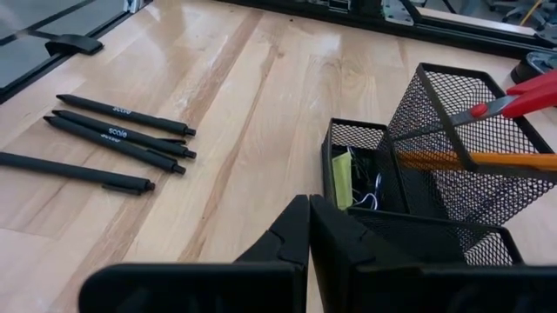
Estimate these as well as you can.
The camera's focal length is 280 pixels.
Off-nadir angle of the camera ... 43 degrees
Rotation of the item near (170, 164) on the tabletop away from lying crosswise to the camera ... 21 degrees
